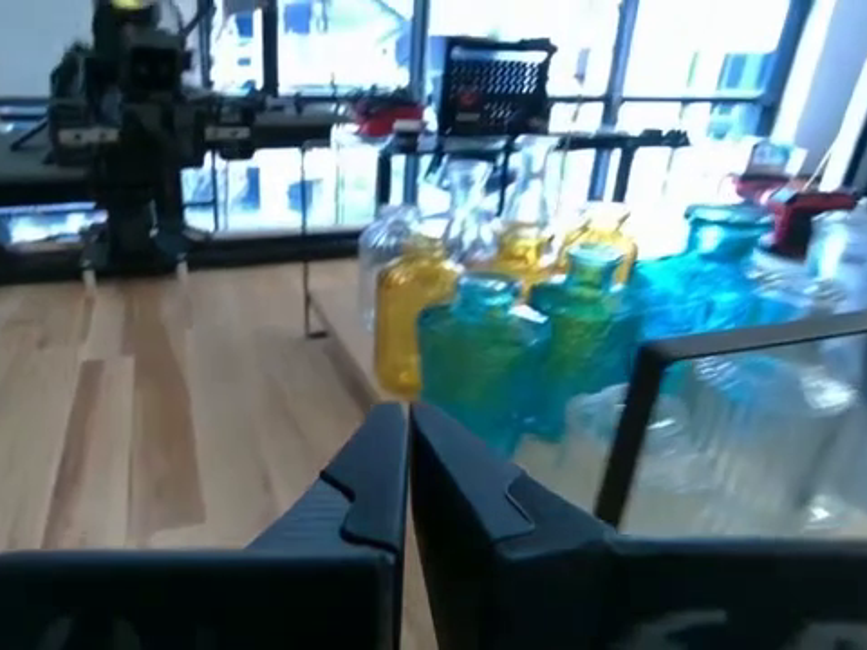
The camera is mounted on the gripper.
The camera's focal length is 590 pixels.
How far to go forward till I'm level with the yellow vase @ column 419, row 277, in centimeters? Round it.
25
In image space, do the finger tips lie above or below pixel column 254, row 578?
Above
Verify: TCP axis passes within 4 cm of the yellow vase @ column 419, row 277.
Nope
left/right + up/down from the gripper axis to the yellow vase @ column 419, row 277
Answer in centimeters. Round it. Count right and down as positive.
[3, 4]
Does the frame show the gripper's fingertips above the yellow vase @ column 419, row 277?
Nope
